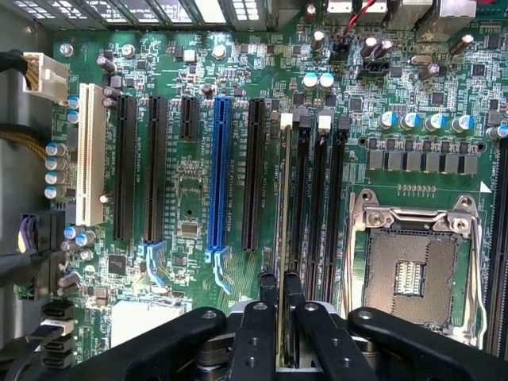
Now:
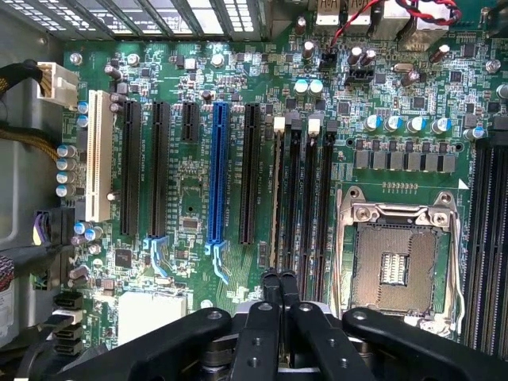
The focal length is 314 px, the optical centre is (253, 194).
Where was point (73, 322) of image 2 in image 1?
[63, 333]
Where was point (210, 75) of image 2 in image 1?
[211, 67]
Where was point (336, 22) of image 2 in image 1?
[350, 10]
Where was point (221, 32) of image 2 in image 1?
[223, 20]
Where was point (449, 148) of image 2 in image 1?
[470, 147]
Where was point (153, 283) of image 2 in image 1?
[149, 292]
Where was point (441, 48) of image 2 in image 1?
[464, 39]
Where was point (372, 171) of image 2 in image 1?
[387, 173]
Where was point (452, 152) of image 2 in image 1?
[474, 152]
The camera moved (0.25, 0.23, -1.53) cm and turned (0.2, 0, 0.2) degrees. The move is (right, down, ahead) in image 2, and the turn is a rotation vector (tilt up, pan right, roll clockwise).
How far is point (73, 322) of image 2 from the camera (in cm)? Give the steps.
Same point in image 1: (63, 333)
Lens distortion: small
Without the rotation = (63, 333) rotated by (-0.2, 0, -0.2) degrees = (63, 335)
Shift in y = 335 − 322 = 13 px
Pixels from centre = 335 − 194 = 141 px
Depth = (focal length × move down − pixels from centre × move ahead) / shift = (314 × 0.23 − 141 × (-1.53)) / 13 = (72.22 − (-215.73)) / 13 = 287.95 / 13 = 22.1 cm
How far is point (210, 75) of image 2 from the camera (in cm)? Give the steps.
Same point in image 1: (211, 67)
Lens distortion: small
Without the rotation = (211, 67) rotated by (-0.2, 0, -0.2) degrees = (211, 68)
Shift in y = 68 − 75 = -7 px, too small to triangulate
Depth by eye ≈ 20.6 cm
